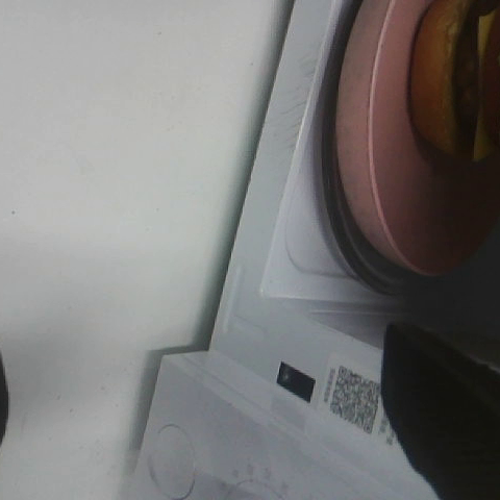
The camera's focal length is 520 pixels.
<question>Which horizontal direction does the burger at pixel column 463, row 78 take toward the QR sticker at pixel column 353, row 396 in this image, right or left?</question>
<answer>left</answer>
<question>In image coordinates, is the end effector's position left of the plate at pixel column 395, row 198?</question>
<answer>Yes.</answer>
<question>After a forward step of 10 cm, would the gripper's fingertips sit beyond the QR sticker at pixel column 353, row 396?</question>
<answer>Yes.</answer>
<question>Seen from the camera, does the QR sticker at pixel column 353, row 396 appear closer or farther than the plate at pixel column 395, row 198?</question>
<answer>closer</answer>
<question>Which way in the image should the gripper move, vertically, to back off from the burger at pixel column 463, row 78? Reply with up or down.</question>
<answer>down</answer>
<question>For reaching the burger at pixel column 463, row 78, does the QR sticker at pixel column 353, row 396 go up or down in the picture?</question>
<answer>up</answer>
